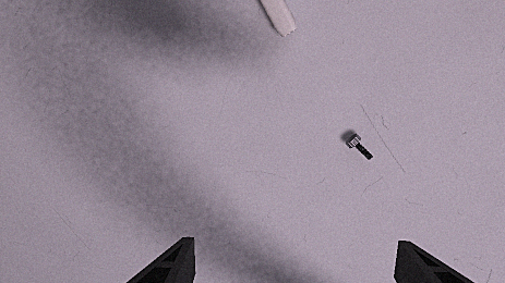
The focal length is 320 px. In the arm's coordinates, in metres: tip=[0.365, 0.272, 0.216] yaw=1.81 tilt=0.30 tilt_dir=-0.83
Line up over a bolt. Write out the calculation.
Bolt: at (355, 142)
Where the gripper would land: (335, 104)
Error right in the picture ≈ 0.019 m
Error up in the picture ≈ -0.025 m
Picture right, in the arm's axes = (cos(yaw), sin(yaw)) = (cos(1.81), sin(1.81)) = (-0.237, 0.972)
Picture up, in the arm's axes = (-sin(yaw), cos(yaw)) = (-0.972, -0.237)
Move = error right × picture right + error up × picture up = 0.019 × (-0.237, 0.972) + (-0.025) × (-0.972, -0.237) = (0.020, 0.024) m
Goal = tip + move = (0.365, 0.272) + (0.020, 0.024) = (0.385, 0.296) m
Length of the move = √(0.020² + 0.024²) = 0.031 m
Lined up already (within 0.02 m)? 0.031 ≥ 0.02, so no
